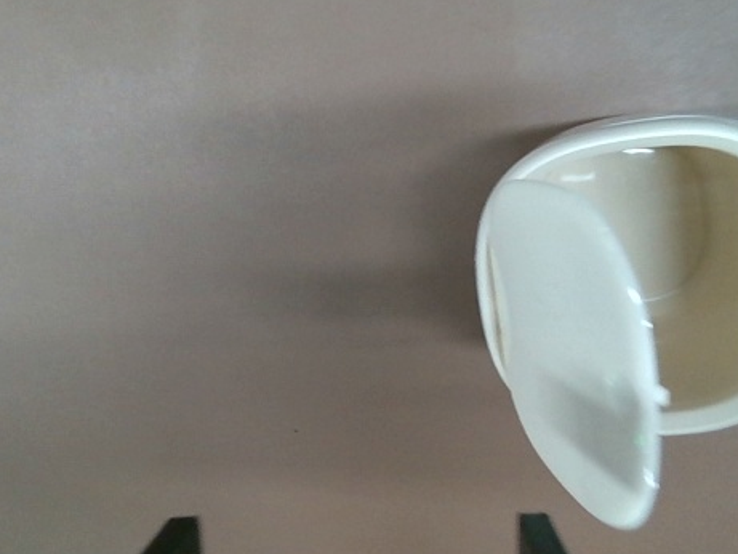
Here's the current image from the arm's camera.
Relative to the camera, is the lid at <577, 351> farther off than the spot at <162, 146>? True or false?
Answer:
False.
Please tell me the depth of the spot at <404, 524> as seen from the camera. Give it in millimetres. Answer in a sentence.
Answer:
Measured from the camera, the spot at <404, 524> is 478 mm away.
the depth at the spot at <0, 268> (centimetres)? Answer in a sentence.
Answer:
Along the camera's viewing axis, the spot at <0, 268> is 52.2 cm out.
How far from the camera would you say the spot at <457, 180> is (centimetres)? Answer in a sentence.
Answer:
In camera coordinates, the spot at <457, 180> has a depth of 38.7 cm.
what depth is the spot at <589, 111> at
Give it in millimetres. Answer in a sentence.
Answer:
The camera is separated from the spot at <589, 111> by 352 mm.
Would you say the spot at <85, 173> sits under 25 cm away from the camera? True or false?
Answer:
False.
